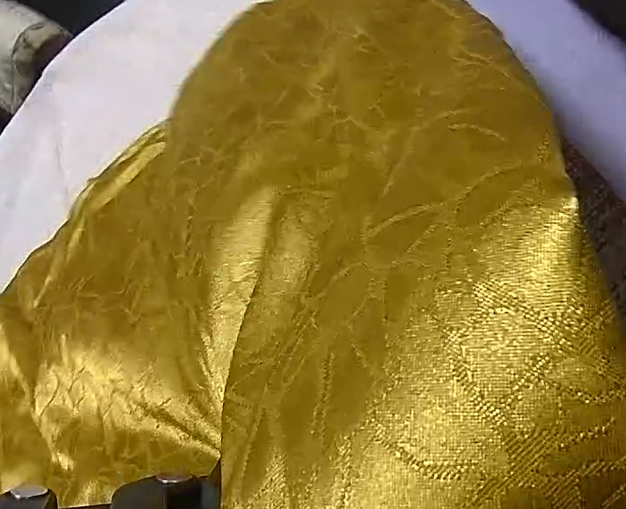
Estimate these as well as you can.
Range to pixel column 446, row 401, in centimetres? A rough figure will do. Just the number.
7
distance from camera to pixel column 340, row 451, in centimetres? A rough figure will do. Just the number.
8
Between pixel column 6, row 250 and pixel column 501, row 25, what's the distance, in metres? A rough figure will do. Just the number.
0.37
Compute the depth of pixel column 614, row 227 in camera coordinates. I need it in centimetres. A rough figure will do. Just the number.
21
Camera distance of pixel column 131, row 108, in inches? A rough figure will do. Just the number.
16
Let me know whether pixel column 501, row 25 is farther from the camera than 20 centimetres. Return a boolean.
true
